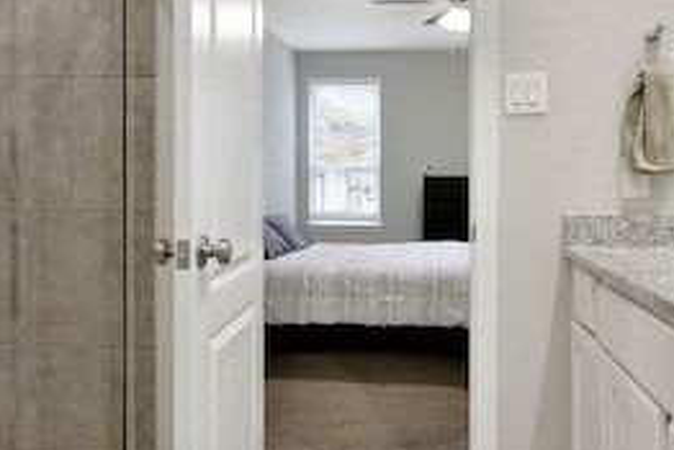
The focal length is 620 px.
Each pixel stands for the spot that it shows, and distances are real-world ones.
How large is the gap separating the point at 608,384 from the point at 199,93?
1.08 meters

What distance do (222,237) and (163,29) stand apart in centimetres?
88

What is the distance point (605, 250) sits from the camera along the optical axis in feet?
5.47

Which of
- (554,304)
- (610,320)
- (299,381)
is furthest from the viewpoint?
(299,381)

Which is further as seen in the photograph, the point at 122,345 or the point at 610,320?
the point at 122,345

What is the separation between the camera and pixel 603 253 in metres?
1.61

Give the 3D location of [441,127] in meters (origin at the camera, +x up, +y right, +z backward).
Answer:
(1.07, 1.14, -6.62)

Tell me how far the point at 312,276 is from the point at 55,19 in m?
2.22

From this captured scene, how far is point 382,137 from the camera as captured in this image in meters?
6.73

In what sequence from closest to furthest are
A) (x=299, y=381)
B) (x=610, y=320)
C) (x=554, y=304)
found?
(x=610, y=320)
(x=554, y=304)
(x=299, y=381)

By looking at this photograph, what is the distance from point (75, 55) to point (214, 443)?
4.23ft

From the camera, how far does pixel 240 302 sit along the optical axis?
5.27ft

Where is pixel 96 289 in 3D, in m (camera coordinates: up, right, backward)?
(-0.20, -0.76, -2.05)

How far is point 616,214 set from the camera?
1.78 meters

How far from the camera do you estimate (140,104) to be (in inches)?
78.8

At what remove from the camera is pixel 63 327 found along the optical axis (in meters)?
2.07

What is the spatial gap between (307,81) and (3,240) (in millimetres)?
5083

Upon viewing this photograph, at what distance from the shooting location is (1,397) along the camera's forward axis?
2.04 metres

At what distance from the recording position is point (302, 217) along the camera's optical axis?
22.5 ft

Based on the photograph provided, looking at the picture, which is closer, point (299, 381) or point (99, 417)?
point (99, 417)

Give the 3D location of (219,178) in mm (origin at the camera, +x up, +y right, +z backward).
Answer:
(110, -260, -1426)

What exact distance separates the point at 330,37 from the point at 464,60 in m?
1.42
